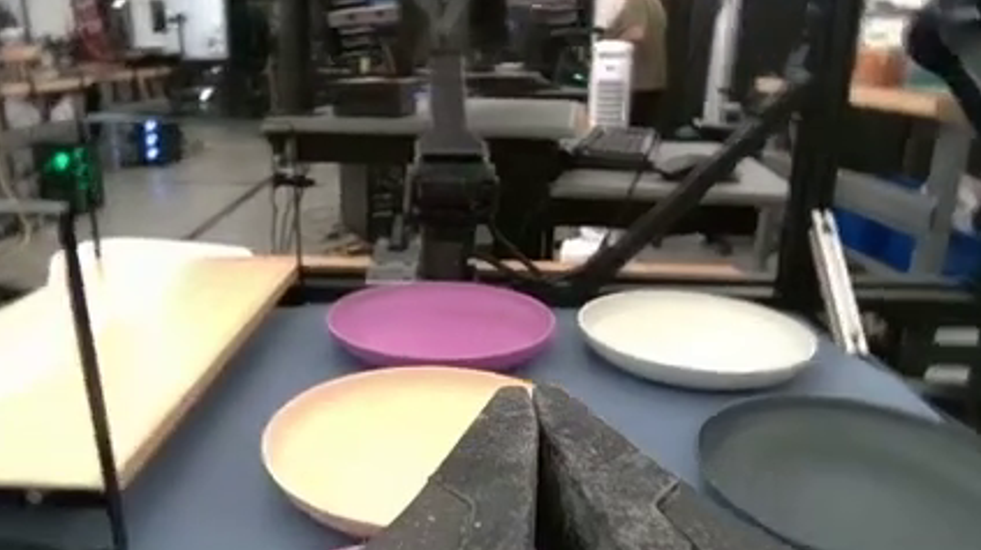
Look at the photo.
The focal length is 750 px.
The black plate near (866,481) right of the gripper?
Answer: yes
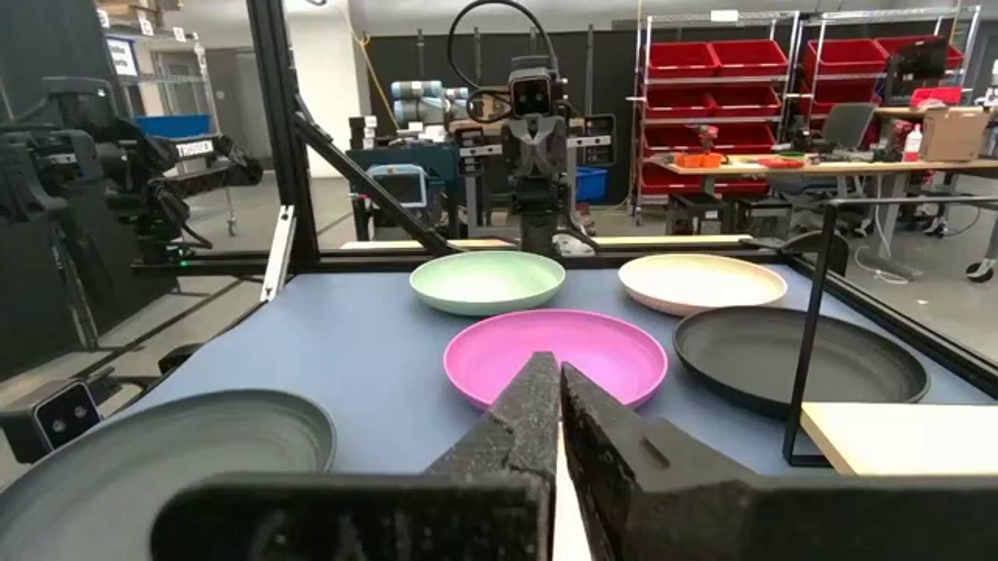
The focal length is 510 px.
The black plate near (736,342) right of the gripper?
Answer: yes
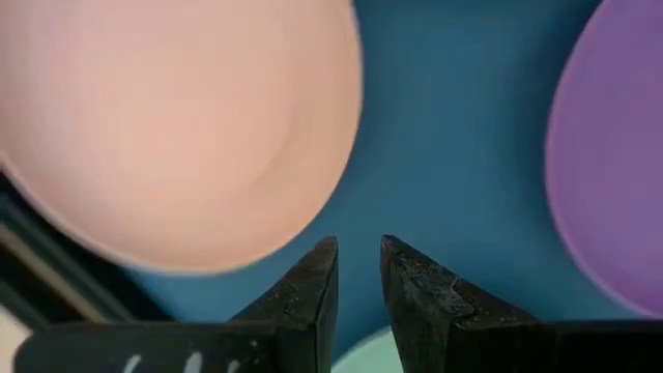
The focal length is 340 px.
The plate near (604,153) right of the gripper?
Answer: yes
